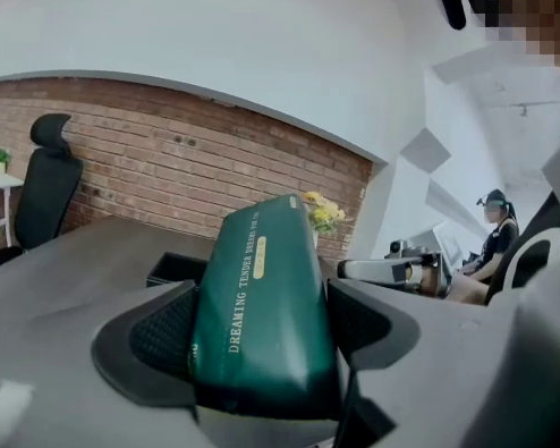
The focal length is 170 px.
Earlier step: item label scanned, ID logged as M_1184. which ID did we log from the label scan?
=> M_1184
Quick one: depth of the brick wall at (155,158) (mm)? Leave out the unit.
=> 621
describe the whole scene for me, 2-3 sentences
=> Black gripper jaws are closed around a dark green item with lettering on it, over a grey tabletop. Behind it are a brick wall, some yellow flowers and a black office chair. On the right, a person in a cap is near some other equipment in a white-walled room.
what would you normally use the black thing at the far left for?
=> It's an office chair, used for sitting at a desk.
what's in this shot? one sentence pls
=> A gripper is holding a dark green item with gold lettering above a grey table, with a brick wall behind it.
